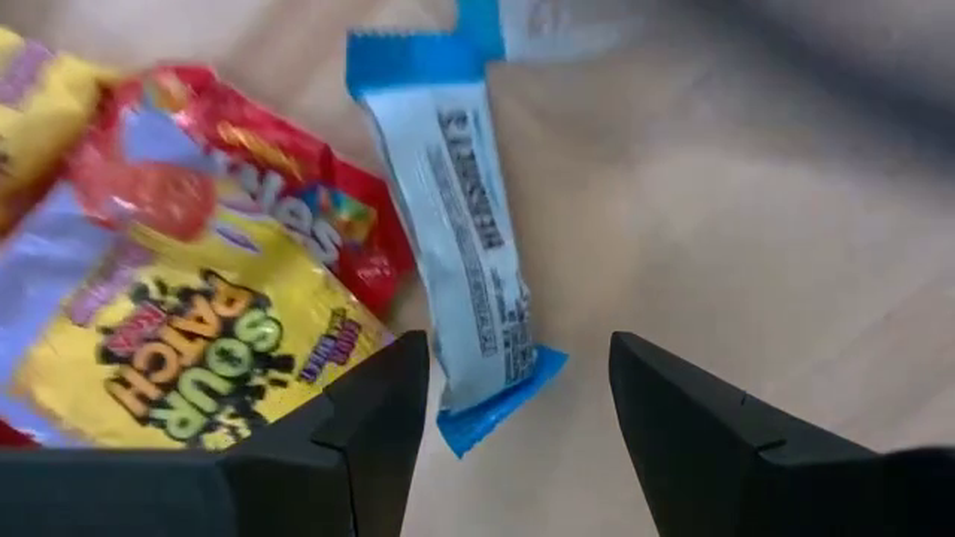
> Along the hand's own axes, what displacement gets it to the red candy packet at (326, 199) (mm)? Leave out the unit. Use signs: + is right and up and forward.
(-45, 34, 11)
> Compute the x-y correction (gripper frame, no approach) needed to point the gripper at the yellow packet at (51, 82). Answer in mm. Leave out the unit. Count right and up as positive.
(-103, 59)
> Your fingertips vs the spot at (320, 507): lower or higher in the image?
higher
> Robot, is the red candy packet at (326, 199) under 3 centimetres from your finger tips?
no
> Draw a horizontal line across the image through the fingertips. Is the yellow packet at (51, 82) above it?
yes
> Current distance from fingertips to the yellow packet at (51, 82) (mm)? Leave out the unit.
120
